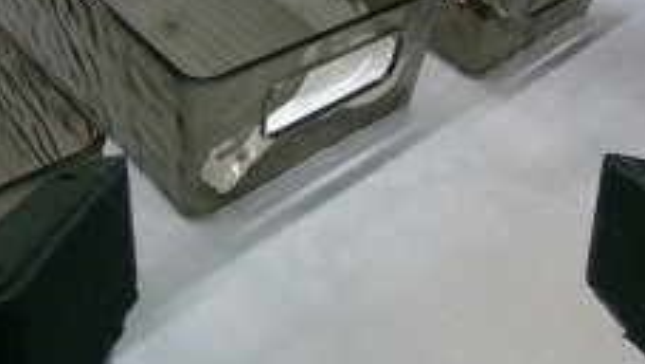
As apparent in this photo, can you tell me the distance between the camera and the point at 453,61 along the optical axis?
37.3 centimetres

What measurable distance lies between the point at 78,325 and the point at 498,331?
20.5cm

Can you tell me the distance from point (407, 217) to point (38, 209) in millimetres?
220

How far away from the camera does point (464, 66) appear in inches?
14.59

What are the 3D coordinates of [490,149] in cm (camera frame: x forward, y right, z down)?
(32.7, 8.8, -1.8)

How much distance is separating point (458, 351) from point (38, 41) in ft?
0.82

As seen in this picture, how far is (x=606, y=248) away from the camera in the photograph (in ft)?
0.31

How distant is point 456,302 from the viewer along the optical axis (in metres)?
0.26

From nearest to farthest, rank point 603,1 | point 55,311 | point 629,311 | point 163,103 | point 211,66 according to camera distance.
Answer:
1. point 55,311
2. point 629,311
3. point 163,103
4. point 211,66
5. point 603,1

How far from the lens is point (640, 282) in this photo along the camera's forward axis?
0.291ft

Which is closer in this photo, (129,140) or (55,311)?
(55,311)

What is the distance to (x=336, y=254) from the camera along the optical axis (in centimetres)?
26.4

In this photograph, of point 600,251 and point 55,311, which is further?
point 600,251

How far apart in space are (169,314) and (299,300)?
0.05m

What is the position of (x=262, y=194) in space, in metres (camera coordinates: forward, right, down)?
(0.281, -0.027, 0.005)

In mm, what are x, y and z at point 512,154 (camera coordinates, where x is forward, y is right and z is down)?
(326, 100, -15)

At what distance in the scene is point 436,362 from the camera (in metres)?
0.24

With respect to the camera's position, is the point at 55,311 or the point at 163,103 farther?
the point at 163,103

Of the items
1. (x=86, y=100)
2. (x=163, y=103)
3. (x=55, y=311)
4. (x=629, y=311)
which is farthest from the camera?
(x=86, y=100)

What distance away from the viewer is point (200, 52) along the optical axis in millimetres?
345

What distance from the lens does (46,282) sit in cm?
6.8

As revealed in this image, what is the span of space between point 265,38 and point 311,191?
12.1 cm

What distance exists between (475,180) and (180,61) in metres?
0.17
